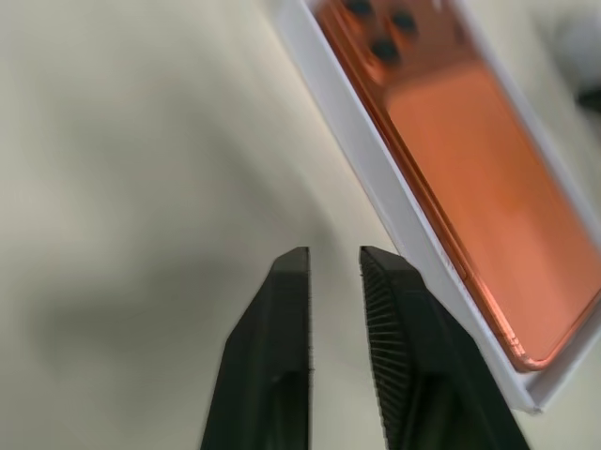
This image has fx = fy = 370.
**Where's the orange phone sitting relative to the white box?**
The orange phone is in the white box.

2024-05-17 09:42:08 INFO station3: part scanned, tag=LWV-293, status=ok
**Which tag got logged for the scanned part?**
The logged tag is LWV-293.

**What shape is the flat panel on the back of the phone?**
It's a rectangle with rounded corners.

**Need depth of the box wall at (377, 178) from the camera.**
About 0.146 m.

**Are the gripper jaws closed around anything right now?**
No, there's nothing between the jaws.

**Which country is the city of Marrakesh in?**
Marrakesh is in Morocco.

